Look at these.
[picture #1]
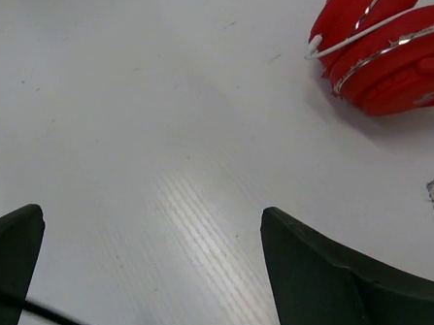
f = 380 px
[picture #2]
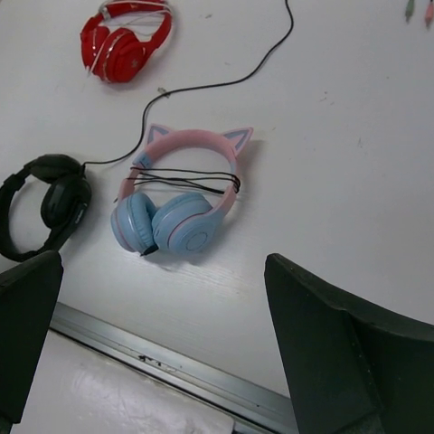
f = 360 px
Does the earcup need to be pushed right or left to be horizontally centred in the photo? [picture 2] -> right
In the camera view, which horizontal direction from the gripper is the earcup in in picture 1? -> right
